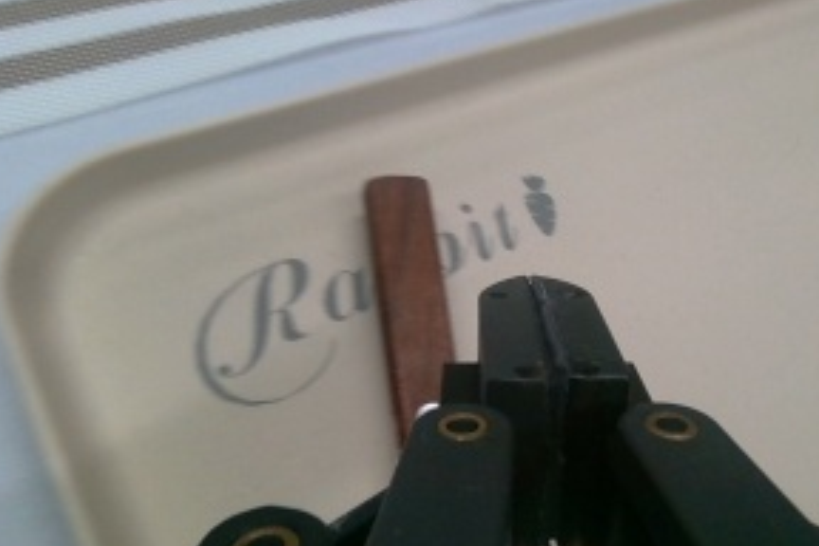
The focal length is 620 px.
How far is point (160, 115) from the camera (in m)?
0.162
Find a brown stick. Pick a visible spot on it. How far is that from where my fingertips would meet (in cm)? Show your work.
Where the fingertips would meet: at (521, 332), depth ~ 11.2 cm
Brown stick: at (410, 302), depth ~ 14.2 cm
Forward = object depth - fingertip depth = 14.2 - 11.2 = 3.0 cm
Right of the fingertips ~ -2.3 cm
Down from the fingertips ~ -0.6 cm
Distance = sqrt(forward**2 + right**2 + down**2) = sqrt(3.0**2 + (-2.3)**2 + (-0.6)**2) = 3.8 cm
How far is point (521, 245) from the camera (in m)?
0.162
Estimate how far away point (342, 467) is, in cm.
12.7
